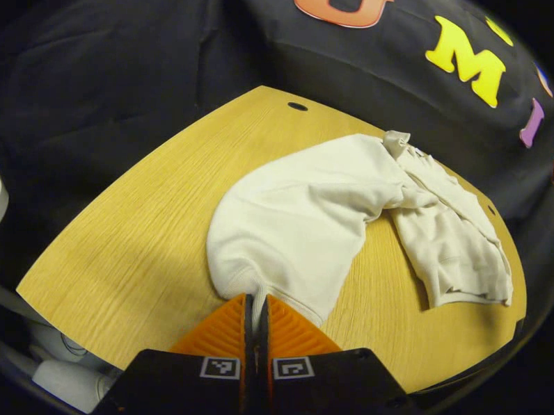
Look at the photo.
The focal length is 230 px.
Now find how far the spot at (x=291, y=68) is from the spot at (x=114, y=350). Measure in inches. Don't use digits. Thirty-one inches.
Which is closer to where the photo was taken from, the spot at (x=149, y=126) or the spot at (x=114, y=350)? The spot at (x=114, y=350).
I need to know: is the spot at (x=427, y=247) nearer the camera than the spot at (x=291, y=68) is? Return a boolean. True
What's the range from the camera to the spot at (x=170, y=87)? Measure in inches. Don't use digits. Twenty-one inches.
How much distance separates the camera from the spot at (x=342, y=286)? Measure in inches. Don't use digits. Seven inches.
